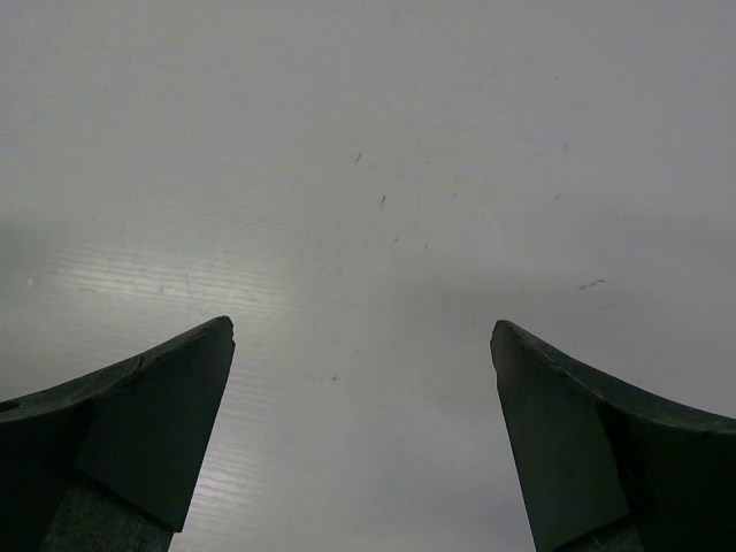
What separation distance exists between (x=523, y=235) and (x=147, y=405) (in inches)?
10.19

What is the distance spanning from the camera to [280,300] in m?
0.294

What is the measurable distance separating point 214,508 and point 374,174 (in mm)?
234

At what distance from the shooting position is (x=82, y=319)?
0.958 feet

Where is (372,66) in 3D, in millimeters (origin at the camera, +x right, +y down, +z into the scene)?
(-4, -152, 330)

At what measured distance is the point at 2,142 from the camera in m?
0.320

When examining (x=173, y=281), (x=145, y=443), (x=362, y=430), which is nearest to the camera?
(x=145, y=443)

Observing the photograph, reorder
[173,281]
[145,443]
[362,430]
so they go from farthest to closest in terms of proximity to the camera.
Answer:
[173,281] > [362,430] > [145,443]

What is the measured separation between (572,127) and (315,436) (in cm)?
27.2

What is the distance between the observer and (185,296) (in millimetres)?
295

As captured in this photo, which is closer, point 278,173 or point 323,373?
point 323,373

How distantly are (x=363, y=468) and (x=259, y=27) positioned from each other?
0.321 m

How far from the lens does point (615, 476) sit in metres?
0.071

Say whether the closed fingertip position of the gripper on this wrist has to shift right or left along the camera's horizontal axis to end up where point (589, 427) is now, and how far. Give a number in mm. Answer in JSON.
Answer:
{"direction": "right", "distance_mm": 43}

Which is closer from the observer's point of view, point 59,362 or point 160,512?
point 160,512

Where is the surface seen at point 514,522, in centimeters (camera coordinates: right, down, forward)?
(8.1, 14.7, 26.5)

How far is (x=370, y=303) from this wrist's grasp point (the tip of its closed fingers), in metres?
0.144

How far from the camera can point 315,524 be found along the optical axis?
0.265m

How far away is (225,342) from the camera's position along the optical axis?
0.476ft

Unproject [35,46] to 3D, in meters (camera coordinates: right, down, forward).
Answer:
(-0.257, -0.171, 0.336)

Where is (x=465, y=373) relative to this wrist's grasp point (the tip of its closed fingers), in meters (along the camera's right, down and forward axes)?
(0.060, 0.044, 0.134)

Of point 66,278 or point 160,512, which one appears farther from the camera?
point 66,278

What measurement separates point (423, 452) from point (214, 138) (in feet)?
0.832

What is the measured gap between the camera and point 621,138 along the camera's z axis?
0.317 metres

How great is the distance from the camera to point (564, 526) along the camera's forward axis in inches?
3.58

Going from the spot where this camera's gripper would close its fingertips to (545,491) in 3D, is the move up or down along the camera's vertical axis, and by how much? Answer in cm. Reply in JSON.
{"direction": "down", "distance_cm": 3.1}

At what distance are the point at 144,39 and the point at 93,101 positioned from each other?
61 mm
